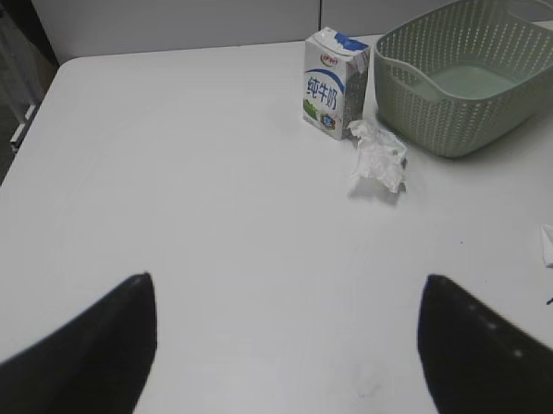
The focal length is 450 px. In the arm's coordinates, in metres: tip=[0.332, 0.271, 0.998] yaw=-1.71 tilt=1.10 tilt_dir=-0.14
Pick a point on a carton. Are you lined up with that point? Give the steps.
Carton: pixel (335, 83)
Where the gripper would land if lowered straight down: below the image
Error right in the image ≈ 0.060 m
Error up in the image ≈ 0.358 m
Image right, in the arm's axes = (cos(yaw), sin(yaw)) = (cos(-1.71), sin(-1.71)) = (-0.139, -0.990)
Image up, in the arm's axes = (-sin(yaw), cos(yaw)) = (0.990, -0.139)
Move = error right · image right + error up · image up = 0.060 · (-0.139, -0.990) + 0.358 · (0.990, -0.139) = (0.346, -0.109) m
Goal = tip + move = (0.332, 0.271) + (0.346, -0.109) = (0.678, 0.162) m
Distance to move = √(0.346² + (-0.109)²) = 0.363 m
Lined up (within 0.02 m)? 0.363 ≥ 0.02, so no
